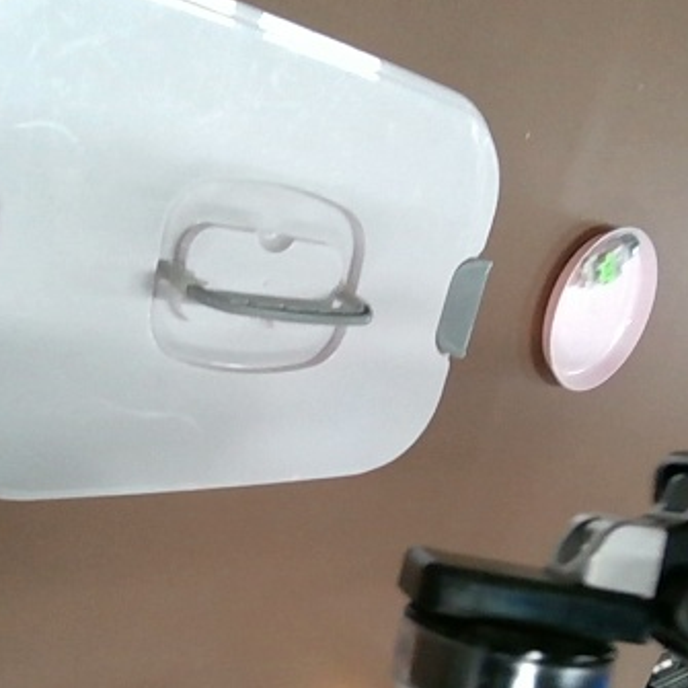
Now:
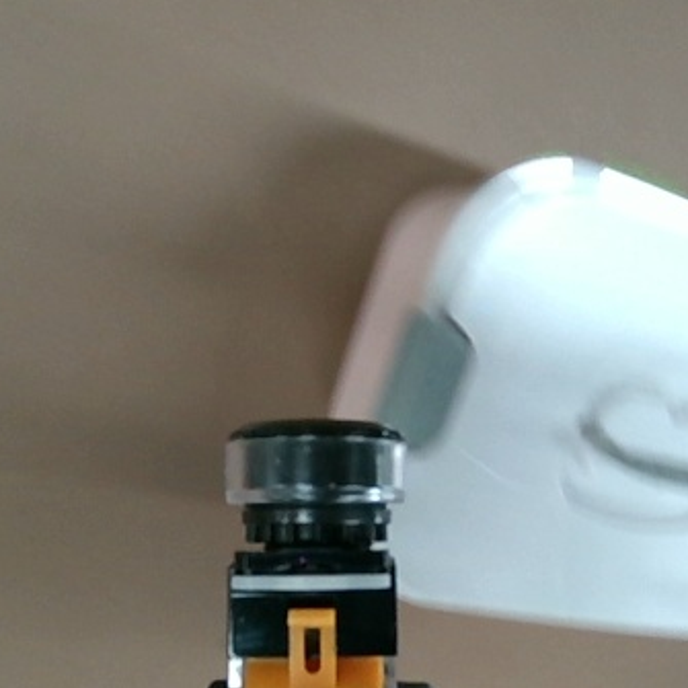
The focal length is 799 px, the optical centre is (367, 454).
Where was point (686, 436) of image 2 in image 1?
[291, 271]
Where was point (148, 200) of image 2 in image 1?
out of view
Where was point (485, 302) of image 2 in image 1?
out of view
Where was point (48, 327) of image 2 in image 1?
out of view
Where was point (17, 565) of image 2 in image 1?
out of view
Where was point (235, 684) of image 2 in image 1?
moved
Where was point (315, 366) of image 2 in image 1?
out of view
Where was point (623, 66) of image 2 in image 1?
out of view
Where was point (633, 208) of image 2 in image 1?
[158, 0]
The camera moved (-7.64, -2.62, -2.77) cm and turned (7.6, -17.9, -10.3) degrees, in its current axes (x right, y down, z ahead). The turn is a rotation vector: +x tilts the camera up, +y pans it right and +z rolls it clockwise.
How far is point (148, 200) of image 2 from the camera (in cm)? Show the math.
In image 1: out of view, so can't triangulate
Depth by eye ≈ 45.2 cm
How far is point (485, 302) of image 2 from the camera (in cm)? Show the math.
In image 1: out of view, so can't triangulate
Depth by eye ≈ 37.3 cm
